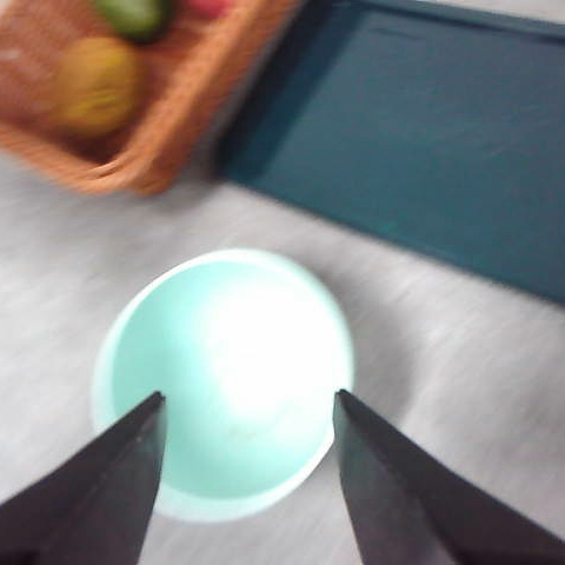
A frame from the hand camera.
Looking through the wrist camera, on which side of the gripper would you find the golden fruit: left or right?
(A) right
(B) left
(B)
From the camera's point of view, which way should the gripper move to reach the golden fruit, left or right?
(A) left
(B) right
(A)
